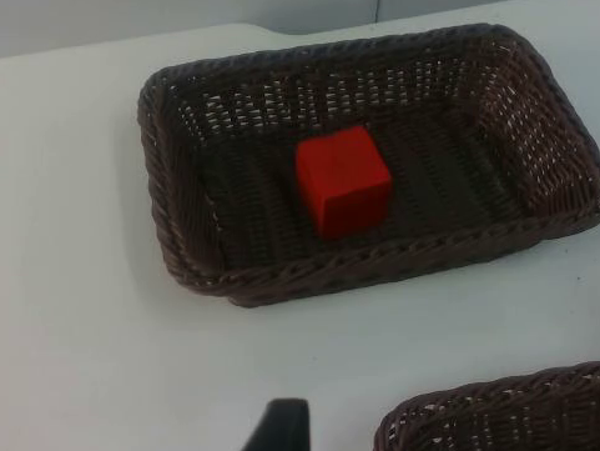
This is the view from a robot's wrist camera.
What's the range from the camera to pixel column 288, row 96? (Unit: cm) 56.7
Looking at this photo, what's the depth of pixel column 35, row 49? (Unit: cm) 64.9
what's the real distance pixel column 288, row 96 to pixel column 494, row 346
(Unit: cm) 23.2
